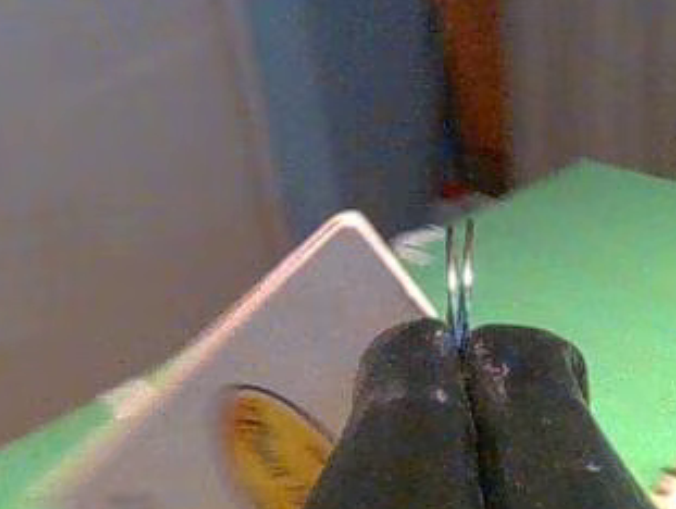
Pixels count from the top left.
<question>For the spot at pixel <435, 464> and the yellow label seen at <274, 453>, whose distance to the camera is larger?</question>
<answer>yellow label seen at <274, 453></answer>
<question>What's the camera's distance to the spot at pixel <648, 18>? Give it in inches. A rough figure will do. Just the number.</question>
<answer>36</answer>
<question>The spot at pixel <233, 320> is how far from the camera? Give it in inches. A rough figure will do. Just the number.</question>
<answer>6</answer>
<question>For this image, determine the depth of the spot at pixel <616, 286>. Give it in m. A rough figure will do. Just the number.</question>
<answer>0.63</answer>
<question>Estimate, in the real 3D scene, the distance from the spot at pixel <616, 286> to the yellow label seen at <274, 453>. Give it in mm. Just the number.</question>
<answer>527</answer>
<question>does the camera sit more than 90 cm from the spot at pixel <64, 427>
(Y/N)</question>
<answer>N</answer>
